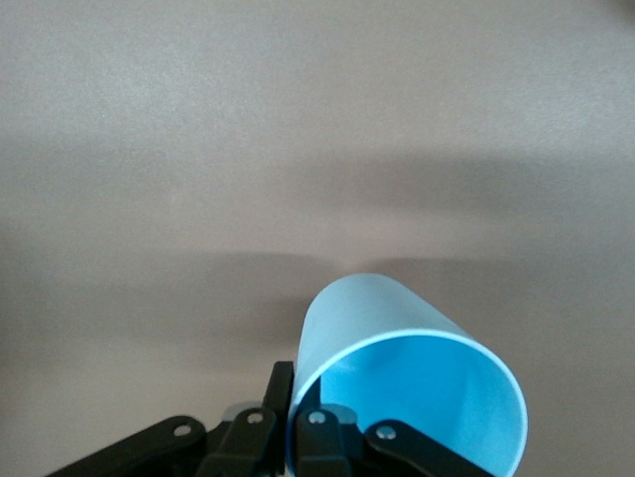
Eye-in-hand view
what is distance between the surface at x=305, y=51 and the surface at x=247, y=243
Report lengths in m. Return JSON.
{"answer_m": 0.11}

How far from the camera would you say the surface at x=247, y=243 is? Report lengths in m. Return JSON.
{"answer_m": 0.24}

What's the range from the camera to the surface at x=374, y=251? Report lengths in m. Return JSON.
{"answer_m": 0.24}

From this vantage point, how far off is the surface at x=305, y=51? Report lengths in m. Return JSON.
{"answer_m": 0.22}

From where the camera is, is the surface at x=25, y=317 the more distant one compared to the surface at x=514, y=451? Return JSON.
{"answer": true}

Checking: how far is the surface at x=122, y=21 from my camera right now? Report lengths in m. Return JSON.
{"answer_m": 0.22}

